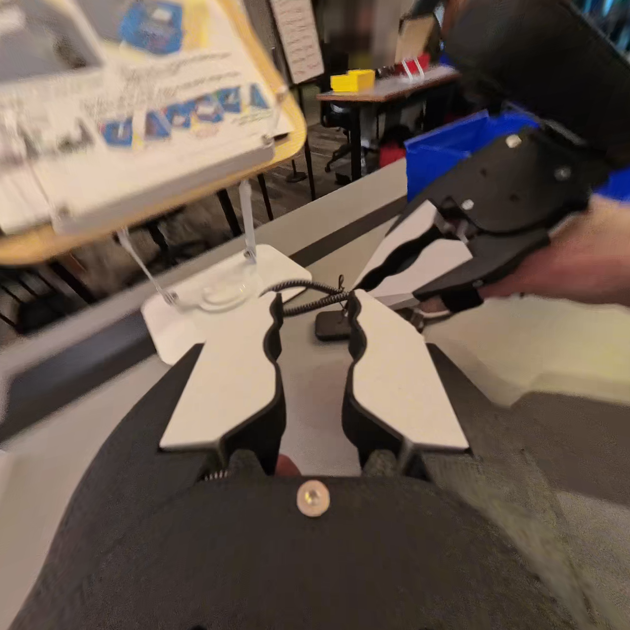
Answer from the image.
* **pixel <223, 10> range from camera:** 30 cm
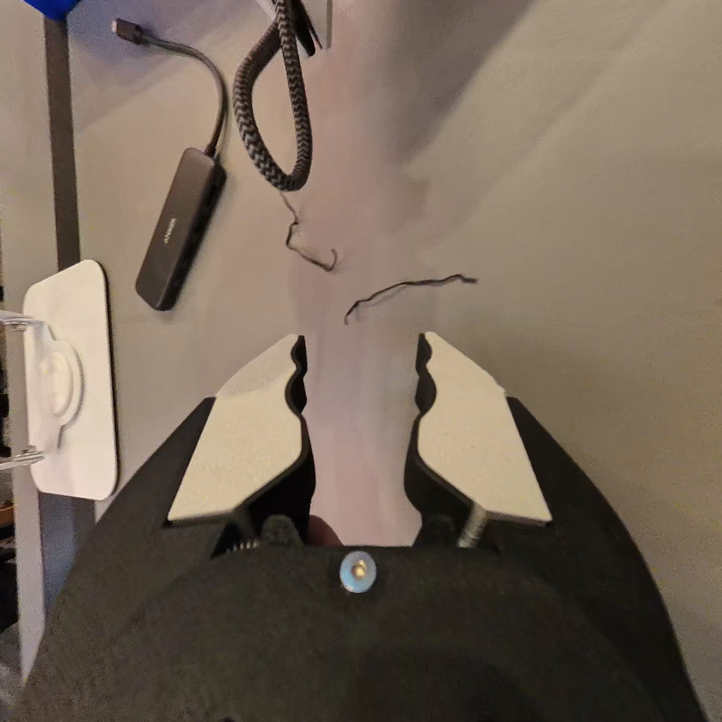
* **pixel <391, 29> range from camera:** 17 cm
